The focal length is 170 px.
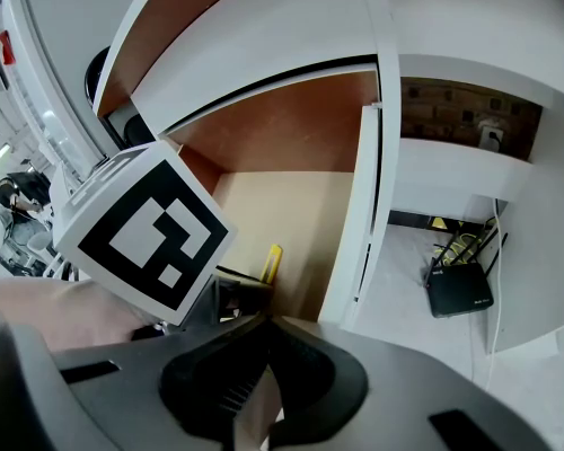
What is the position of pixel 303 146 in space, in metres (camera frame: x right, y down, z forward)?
(0.025, -0.090, 0.184)

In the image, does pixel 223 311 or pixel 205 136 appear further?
pixel 205 136

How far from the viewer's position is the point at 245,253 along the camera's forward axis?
237mm

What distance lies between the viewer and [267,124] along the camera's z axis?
16.5cm

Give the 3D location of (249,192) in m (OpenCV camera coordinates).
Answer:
(-0.051, -0.054, 0.269)

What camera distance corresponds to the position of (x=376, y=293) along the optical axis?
630 millimetres

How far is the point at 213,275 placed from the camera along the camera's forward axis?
0.279 feet

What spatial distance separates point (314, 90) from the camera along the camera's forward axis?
4.50 inches

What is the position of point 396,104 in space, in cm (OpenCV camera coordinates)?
(7.9, -8.3, 9.1)

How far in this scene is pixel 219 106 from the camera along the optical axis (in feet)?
0.510

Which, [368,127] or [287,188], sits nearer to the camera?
[368,127]

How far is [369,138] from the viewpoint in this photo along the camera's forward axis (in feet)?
0.345

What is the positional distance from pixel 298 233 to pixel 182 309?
0.525 ft

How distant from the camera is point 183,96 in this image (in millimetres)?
145

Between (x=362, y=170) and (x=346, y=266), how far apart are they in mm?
61

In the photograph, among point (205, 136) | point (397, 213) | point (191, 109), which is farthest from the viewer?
point (397, 213)

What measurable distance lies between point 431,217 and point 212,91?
89.2 centimetres

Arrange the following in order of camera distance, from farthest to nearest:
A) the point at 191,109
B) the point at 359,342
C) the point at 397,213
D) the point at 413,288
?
the point at 397,213 → the point at 413,288 → the point at 191,109 → the point at 359,342

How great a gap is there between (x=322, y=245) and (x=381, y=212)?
8.0cm

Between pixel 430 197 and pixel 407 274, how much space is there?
324 mm

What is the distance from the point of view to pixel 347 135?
150 mm

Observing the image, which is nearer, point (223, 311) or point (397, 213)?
point (223, 311)

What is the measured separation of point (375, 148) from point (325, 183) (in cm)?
11.2
